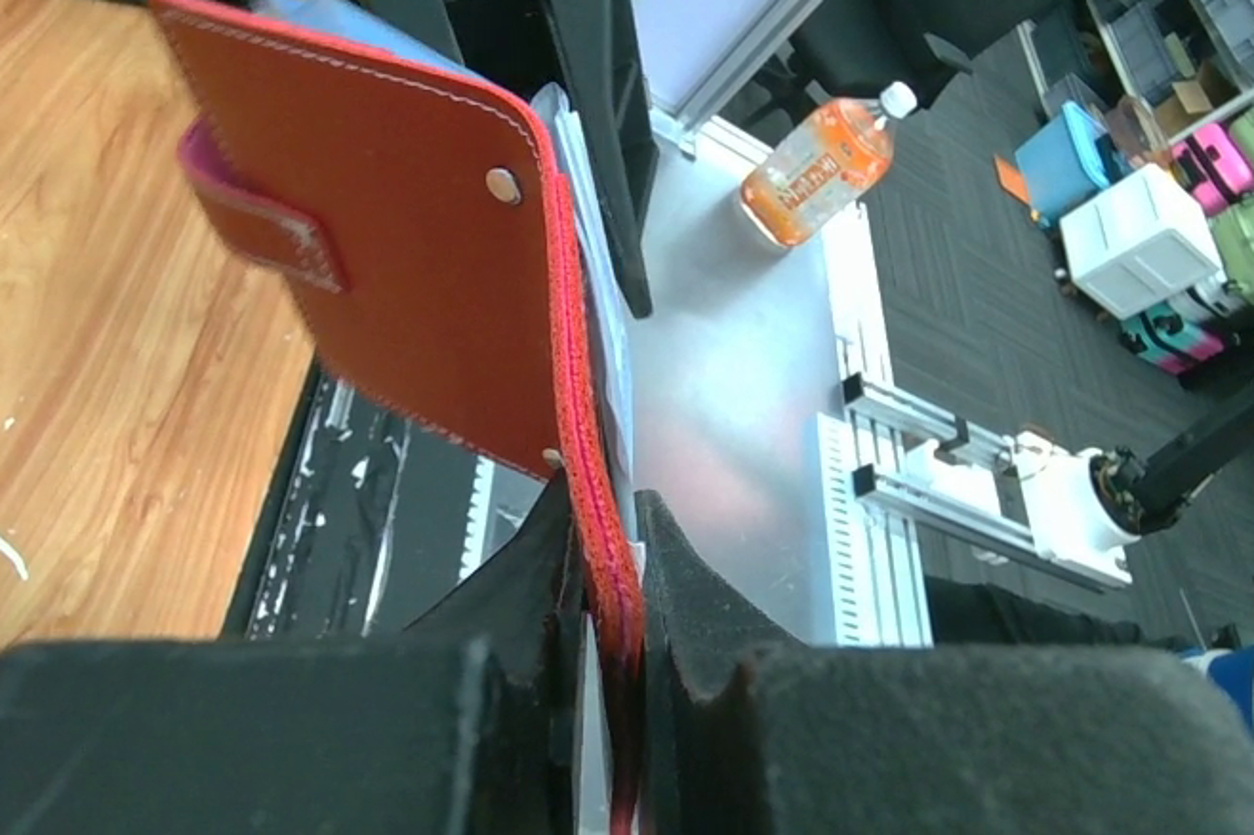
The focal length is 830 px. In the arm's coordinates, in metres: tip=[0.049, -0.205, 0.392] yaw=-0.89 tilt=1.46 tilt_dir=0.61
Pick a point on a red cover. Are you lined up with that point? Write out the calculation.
Red cover: pixel (349, 149)
Going straight down, the gripper lands at: (235, 752)
Gap right in the picture ~ -0.062 m, after correcting for the viewing angle (in raw pixels, the point is right of the landing spot)
Gap up in the picture ~ 0.032 m
Picture right, in the arm's axes = (cos(yaw), sin(yaw)) = (cos(-0.89), sin(-0.89)) = (0.629, -0.777)
Picture up, in the arm's axes = (-sin(yaw), cos(yaw)) = (0.777, 0.629)
Move = gap right * picture right + gap up * picture up = -0.062 * (0.629, -0.777) + 0.032 * (0.777, 0.629) = (-0.014, 0.068) m
New position = tip + move = (0.049, -0.205) + (-0.014, 0.068) = (0.035, -0.137) m
Distance to move = sqrt((-0.014)**2 + 0.068**2) = 0.069 m
Lined up (within 0.02 m)? 0.069 >= 0.02, so no
